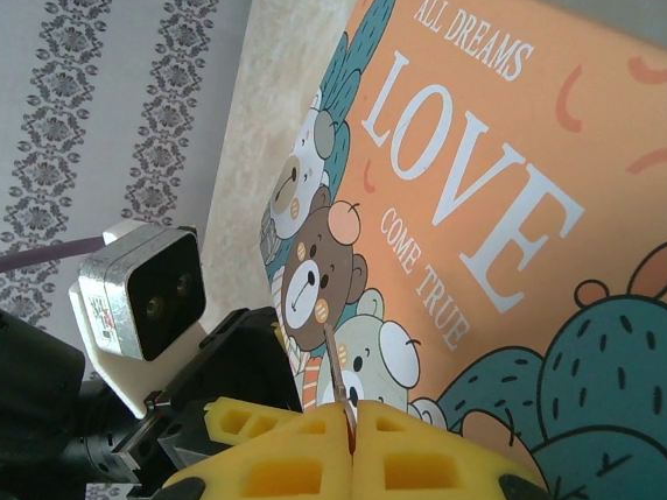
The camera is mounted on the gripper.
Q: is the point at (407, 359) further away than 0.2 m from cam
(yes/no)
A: No.
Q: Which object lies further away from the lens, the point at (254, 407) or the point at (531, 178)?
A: point at (254, 407)
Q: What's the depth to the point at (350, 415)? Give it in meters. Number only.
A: 0.083
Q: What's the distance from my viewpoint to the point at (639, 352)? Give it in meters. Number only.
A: 0.064
